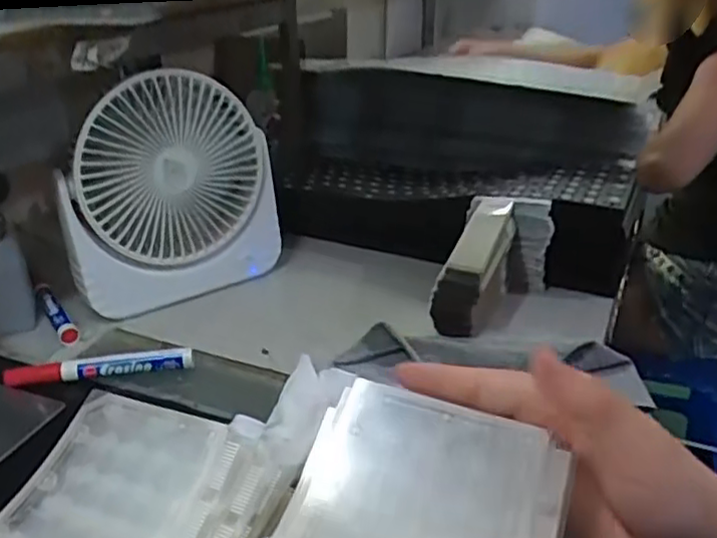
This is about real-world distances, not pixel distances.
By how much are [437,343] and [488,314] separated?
107 mm

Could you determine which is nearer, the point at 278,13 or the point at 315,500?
the point at 315,500

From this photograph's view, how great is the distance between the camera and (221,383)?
1.716 feet

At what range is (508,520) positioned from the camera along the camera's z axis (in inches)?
11.11

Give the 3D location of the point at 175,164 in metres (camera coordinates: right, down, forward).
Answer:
(-0.159, -0.091, 0.572)

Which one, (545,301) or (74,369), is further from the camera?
(545,301)

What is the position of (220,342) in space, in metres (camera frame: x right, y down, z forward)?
(-0.123, 0.066, 0.589)

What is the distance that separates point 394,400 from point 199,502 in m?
0.106

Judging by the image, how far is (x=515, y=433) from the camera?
0.306 meters

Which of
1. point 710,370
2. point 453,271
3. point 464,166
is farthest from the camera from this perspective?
point 710,370

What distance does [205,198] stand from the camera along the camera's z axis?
1.973 feet

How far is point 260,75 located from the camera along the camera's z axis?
3.171 feet

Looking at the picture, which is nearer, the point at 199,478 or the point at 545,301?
the point at 199,478

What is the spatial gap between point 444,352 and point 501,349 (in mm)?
42

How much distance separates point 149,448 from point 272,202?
336mm

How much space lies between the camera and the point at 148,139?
558 mm

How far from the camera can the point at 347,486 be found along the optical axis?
300 mm

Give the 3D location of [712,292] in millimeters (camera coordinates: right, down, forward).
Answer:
(625, 42, 1223)

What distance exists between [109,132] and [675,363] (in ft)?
3.679

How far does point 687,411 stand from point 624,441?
50.82 inches

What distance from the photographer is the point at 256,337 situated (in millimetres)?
588

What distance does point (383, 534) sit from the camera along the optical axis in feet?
0.923

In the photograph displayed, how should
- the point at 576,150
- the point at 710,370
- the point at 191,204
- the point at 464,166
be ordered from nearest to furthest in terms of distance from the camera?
the point at 191,204 < the point at 576,150 < the point at 464,166 < the point at 710,370
